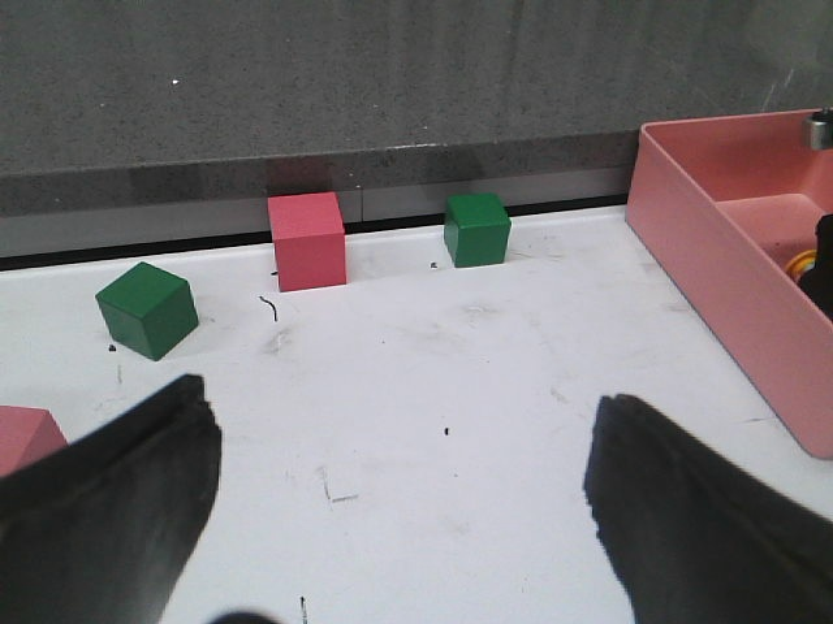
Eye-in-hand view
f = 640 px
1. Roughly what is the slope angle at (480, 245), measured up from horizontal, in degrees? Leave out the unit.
88
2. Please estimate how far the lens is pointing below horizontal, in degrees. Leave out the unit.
45
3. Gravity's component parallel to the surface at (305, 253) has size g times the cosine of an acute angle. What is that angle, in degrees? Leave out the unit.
2
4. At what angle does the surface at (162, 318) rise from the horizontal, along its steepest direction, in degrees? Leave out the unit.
88
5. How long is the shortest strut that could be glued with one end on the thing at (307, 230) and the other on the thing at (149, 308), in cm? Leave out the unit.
7
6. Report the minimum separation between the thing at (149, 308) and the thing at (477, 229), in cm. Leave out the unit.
22
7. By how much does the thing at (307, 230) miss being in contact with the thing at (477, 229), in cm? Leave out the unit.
10
